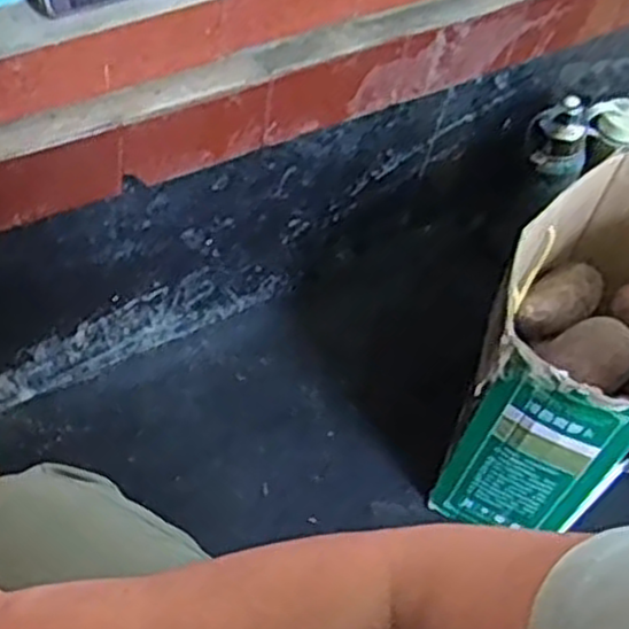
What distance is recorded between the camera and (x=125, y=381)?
3.464ft

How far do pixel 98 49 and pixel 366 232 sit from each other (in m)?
0.488

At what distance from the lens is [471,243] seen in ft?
4.176

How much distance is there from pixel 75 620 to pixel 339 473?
2.013ft

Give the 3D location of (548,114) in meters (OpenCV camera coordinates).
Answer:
(0.257, -0.219, 1.105)

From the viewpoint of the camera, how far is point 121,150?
2.499 feet

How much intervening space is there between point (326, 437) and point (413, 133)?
0.349 meters

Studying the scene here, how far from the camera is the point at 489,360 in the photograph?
85.7 centimetres

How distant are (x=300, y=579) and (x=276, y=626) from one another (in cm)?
2.4

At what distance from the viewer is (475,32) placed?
3.025ft

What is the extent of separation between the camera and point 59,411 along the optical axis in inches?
39.27

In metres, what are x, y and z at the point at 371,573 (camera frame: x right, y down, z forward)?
(0.024, 0.111, 0.371)

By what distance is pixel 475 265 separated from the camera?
1.285 meters

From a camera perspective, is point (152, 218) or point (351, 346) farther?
point (351, 346)

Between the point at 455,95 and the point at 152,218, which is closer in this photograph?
the point at 152,218

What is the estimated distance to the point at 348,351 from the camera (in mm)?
1149

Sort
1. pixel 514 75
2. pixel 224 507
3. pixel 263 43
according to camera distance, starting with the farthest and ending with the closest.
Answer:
1. pixel 514 75
2. pixel 224 507
3. pixel 263 43

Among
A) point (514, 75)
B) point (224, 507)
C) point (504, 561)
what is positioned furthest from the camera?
point (514, 75)

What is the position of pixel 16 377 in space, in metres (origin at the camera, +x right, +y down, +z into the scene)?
(-0.334, 0.068, 0.944)

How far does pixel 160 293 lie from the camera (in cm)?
99.4

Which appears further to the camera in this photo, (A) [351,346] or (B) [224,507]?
(A) [351,346]

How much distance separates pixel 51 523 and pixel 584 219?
2.542 ft

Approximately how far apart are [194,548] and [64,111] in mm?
409
